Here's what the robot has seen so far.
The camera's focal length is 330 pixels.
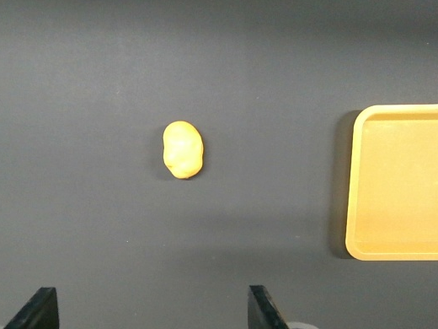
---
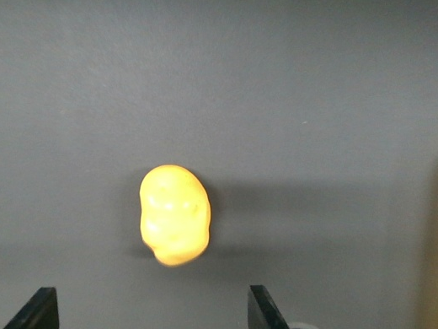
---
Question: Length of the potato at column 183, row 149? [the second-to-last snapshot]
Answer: Around 0.094 m, longest side.

